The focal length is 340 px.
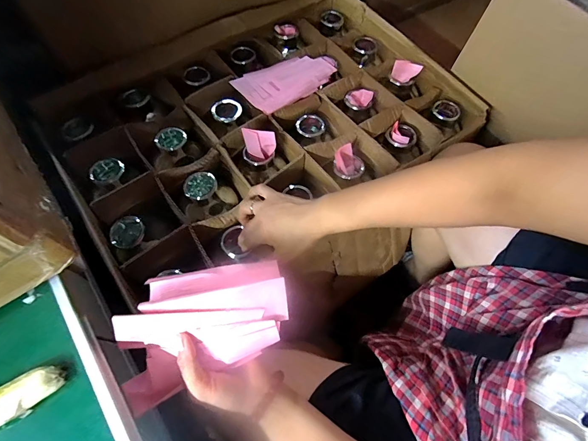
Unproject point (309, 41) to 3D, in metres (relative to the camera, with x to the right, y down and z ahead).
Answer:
(0.036, -0.397, 0.756)

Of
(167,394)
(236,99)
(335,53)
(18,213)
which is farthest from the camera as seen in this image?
(335,53)

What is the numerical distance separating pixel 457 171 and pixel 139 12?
0.65m

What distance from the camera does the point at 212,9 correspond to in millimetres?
745

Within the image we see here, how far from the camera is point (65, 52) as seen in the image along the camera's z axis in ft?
2.00

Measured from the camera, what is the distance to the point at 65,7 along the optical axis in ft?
1.78

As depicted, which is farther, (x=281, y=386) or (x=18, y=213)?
(x=281, y=386)

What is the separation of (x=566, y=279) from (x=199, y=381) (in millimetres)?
433

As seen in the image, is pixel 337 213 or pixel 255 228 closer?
pixel 337 213

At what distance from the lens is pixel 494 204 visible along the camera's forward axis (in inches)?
12.48

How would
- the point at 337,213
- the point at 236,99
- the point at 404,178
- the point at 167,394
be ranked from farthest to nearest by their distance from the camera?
the point at 236,99
the point at 337,213
the point at 404,178
the point at 167,394

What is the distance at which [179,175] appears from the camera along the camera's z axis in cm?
54.9

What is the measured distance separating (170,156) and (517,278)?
556 mm

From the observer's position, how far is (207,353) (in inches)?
13.06

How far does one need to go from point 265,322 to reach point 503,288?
1.079 ft

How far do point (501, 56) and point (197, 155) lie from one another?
541 mm

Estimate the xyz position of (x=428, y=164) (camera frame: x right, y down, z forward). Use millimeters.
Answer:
(144, -60, 360)

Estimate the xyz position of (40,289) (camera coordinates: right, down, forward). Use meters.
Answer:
(-0.230, 0.062, 0.309)

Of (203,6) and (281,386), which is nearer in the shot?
(281,386)

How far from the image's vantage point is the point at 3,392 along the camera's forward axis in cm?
25.7

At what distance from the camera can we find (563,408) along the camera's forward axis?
22.8cm

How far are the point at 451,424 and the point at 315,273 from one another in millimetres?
277

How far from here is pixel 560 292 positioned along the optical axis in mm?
396
